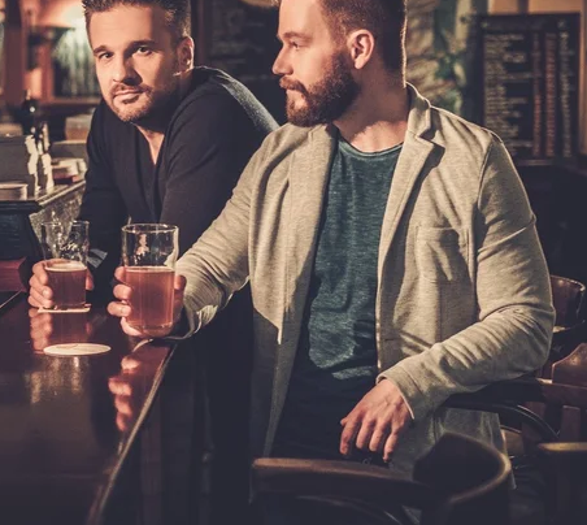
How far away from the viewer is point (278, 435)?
239 centimetres

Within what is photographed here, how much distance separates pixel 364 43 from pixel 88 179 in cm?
110

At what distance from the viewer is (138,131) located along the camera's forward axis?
302 centimetres

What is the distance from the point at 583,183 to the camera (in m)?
7.12

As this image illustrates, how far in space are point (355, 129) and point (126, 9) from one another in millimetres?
718

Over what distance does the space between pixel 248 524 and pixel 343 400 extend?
0.90 metres

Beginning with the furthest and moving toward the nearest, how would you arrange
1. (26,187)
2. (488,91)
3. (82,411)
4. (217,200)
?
1. (488,91)
2. (26,187)
3. (217,200)
4. (82,411)

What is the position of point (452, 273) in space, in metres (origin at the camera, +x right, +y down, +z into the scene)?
(0.30, 0.02, 2.26)

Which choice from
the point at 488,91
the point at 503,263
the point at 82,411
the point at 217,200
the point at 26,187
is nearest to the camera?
the point at 82,411

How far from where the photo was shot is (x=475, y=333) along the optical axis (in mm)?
2180

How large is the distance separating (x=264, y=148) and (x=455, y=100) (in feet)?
20.0

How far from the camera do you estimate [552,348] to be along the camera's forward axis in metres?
3.26

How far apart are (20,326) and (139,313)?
1.40 ft

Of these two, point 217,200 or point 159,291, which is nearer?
point 159,291

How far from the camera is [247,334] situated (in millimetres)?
3015

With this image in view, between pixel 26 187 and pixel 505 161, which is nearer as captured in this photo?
pixel 505 161

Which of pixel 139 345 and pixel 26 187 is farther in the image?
pixel 26 187

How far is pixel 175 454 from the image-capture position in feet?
10.6

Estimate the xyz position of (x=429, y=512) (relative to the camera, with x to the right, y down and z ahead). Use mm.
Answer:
(186, 342, 1635)

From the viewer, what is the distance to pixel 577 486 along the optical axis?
5.79ft

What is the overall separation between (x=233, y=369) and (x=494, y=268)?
955mm

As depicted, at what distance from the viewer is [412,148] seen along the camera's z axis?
2.29 metres

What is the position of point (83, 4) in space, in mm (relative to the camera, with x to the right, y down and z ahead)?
(-505, -621, 2835)
